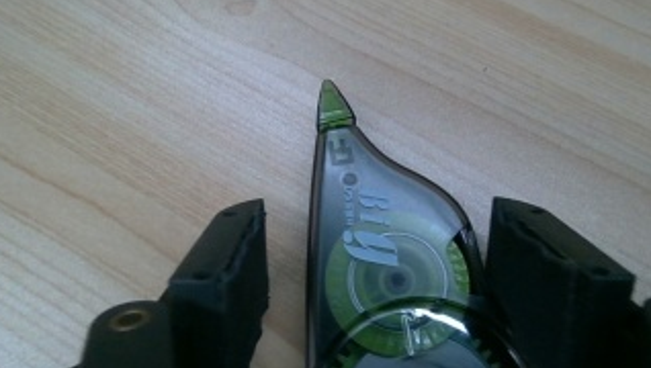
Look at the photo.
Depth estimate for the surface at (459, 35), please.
130 mm.
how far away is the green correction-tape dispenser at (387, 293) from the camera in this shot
92 mm.
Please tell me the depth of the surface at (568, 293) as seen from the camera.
65 mm.
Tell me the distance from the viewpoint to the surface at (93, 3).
137 mm.
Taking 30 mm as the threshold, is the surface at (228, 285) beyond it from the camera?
Yep.
